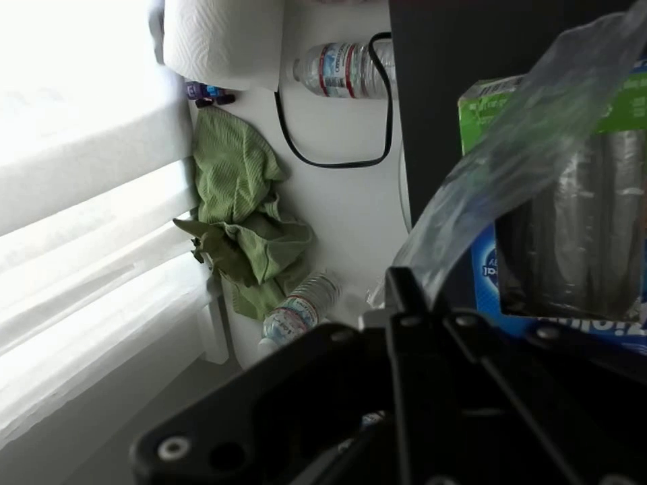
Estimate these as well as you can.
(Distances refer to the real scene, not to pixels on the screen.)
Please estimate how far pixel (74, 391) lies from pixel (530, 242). My estimate is 63 centimetres.
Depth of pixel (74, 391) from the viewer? 69 centimetres, roughly.
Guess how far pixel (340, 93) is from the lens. 61 centimetres or so.
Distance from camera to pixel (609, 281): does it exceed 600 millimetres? No
